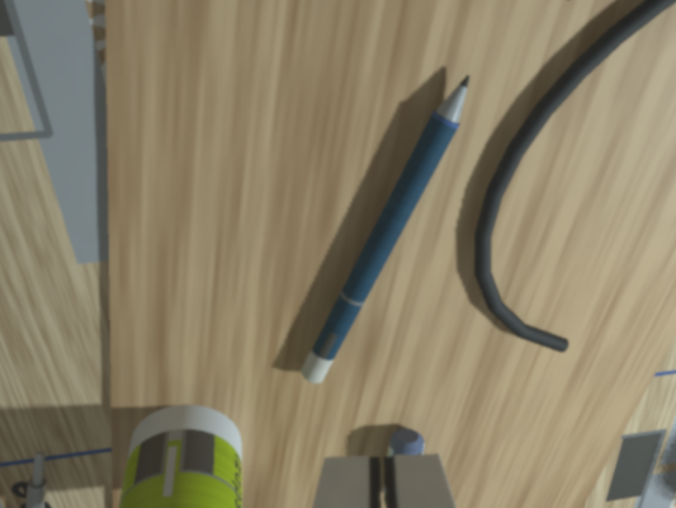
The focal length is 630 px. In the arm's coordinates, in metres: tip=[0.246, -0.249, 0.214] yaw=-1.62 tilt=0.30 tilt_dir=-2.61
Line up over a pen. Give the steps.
Pen: at (386, 233)
Where the gripper would land: (317, 222)
Offset right in the image ≈ 0.024 m
Offset up in the image ≈ -0.002 m
Image right, in the arm's axes = (cos(yaw), sin(yaw)) = (cos(-1.62), sin(-1.62)) = (-0.049, -0.999)
Image up, in the arm's axes = (-sin(yaw), cos(yaw)) = (0.999, -0.049)
Move = offset right × image right + offset up × image up = 0.024 × (-0.049, -0.999) + (-0.002) × (0.999, -0.049) = (-0.003, -0.024) m
Goal = tip + move = (0.246, -0.249) + (-0.003, -0.024) = (0.243, -0.273) m
Length of the move = √((-0.003)² + (-0.024)²) = 0.024 m
Lined up before moving (within 0.02 m)? 0.024 ≥ 0.02, so no
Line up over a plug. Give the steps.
Plug: at (36, 494)
Where the gripper would land: (317, 222)
Offset right in the image ≈ -0.133 m
Offset up in the image ≈ -0.113 m
Image right, in the arm's axes = (cos(yaw), sin(yaw)) = (cos(-1.62), sin(-1.62)) = (-0.049, -0.999)
Image up, in the arm's axes = (-sin(yaw), cos(yaw)) = (0.999, -0.049)
Move = offset right × image right + offset up × image up = -0.133 × (-0.049, -0.999) + (-0.113) × (0.999, -0.049) = (-0.106, 0.138) m
Goal = tip + move = (0.246, -0.249) + (-0.106, 0.138) = (0.140, -0.111) m
Length of the move = √((-0.106)² + 0.138²) = 0.174 m
Lined up before moving (within 0.02 m)? 0.174 ≥ 0.02, so no
